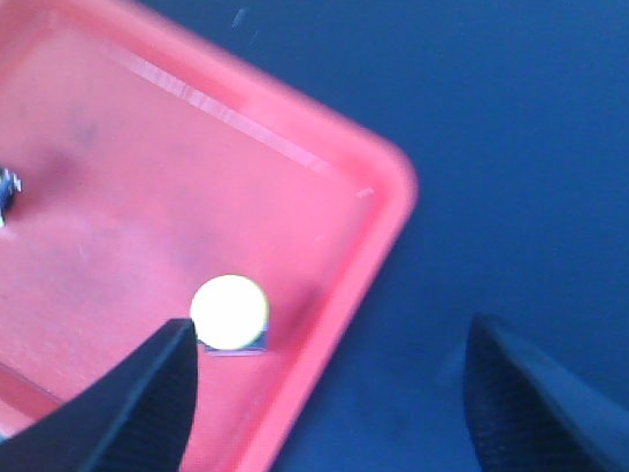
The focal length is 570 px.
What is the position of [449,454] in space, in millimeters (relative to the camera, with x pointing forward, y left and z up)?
(352, -82, -133)

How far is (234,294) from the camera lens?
298 mm

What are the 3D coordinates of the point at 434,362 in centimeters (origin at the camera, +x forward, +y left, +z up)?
(36.8, -7.7, -8.1)

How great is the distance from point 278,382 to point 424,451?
9.9cm

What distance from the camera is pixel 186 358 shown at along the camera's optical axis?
0.365 feet

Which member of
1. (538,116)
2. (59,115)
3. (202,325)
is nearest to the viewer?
(202,325)

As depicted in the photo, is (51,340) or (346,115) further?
(346,115)

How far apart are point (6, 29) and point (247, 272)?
0.808 feet

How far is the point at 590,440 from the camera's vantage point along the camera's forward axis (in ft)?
0.244

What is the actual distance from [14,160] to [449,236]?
0.301 meters

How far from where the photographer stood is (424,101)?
43.0 centimetres

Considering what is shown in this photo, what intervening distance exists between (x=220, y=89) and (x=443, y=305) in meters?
0.214

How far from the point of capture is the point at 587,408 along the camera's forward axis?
0.083 meters

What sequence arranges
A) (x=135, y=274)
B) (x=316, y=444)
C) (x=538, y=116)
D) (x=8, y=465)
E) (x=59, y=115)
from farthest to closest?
(x=538, y=116)
(x=59, y=115)
(x=135, y=274)
(x=316, y=444)
(x=8, y=465)

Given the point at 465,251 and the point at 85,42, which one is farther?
the point at 85,42

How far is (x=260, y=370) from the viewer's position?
0.359 meters

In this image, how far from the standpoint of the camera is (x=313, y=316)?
0.364 m

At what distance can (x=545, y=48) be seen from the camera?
0.453m

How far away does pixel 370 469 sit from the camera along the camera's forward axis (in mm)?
346

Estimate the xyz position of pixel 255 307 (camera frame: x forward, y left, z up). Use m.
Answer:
(0.296, 0.030, -0.037)

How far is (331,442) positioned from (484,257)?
16.0 centimetres

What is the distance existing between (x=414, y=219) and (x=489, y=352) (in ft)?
0.979
